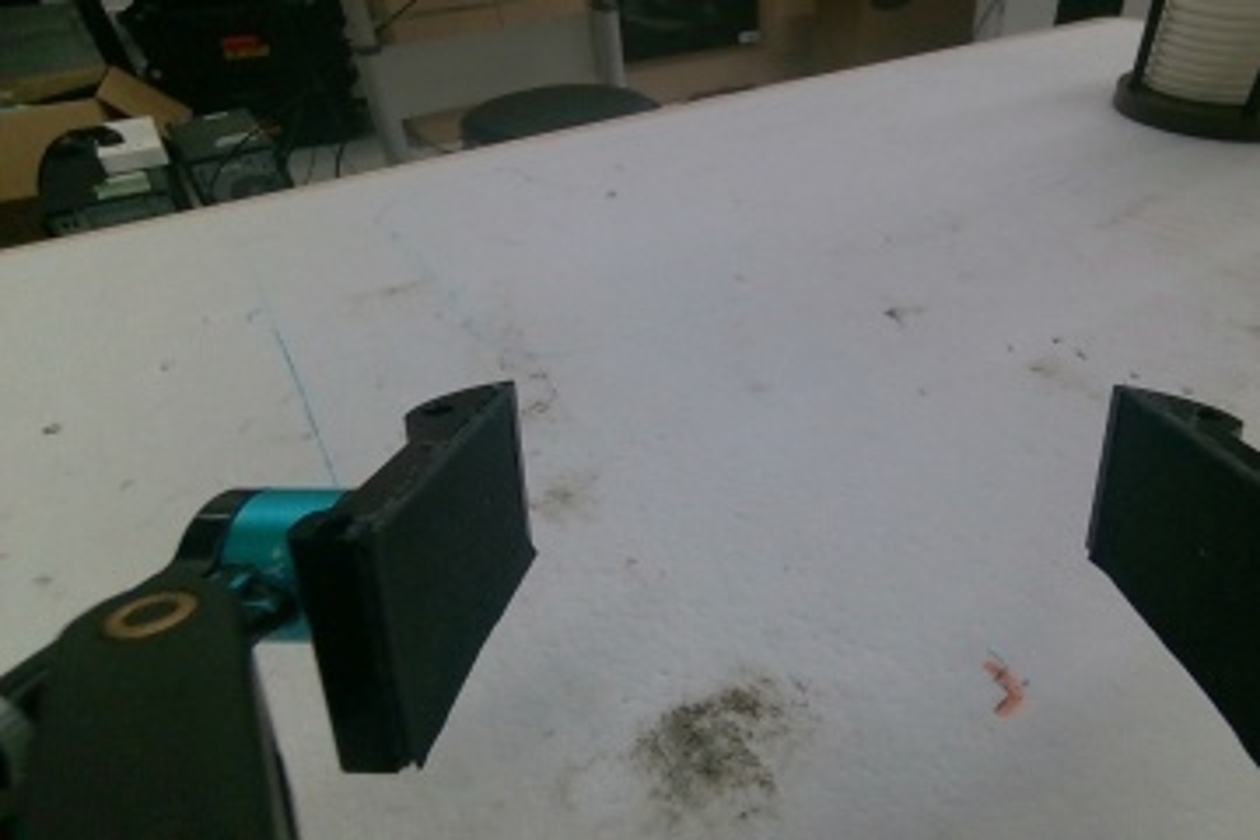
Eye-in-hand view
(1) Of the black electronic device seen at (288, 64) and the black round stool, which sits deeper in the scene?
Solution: The black electronic device
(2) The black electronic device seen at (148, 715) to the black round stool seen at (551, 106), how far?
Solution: 1290 millimetres
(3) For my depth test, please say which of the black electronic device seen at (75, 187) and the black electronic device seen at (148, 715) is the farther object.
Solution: The black electronic device seen at (75, 187)
